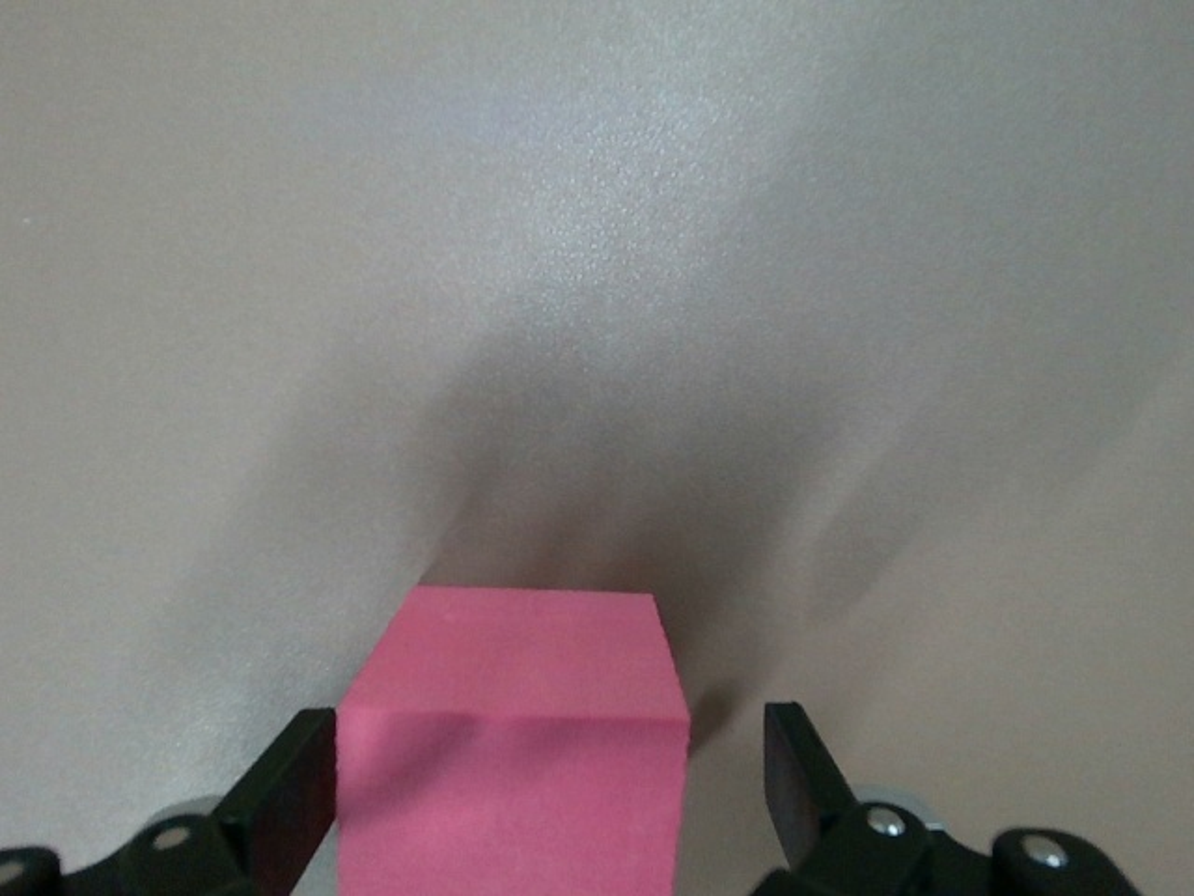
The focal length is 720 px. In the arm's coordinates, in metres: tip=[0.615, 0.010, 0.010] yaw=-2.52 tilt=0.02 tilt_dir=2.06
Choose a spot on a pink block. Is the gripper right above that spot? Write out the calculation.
Pink block: at (512, 727)
Going straight down, the gripper lands at: (553, 713)
Error right in the picture ≈ -0.003 m
Error up in the picture ≈ 0.021 m
Picture right, in the arm's axes = (cos(yaw), sin(yaw)) = (cos(-2.52), sin(-2.52)) = (-0.813, -0.582)
Picture up, in the arm's axes = (-sin(yaw), cos(yaw)) = (0.582, -0.813)
Move = error right × picture right + error up × picture up = -0.003 × (-0.813, -0.582) + 0.021 × (0.582, -0.813) = (0.015, -0.015) m
Goal = tip + move = (0.615, 0.010) + (0.015, -0.015) = (0.630, -0.005) m
Distance to move = √(0.015² + (-0.015)²) = 0.021 m
Lined up (within 0.02 m)? 0.021 ≥ 0.02, so no
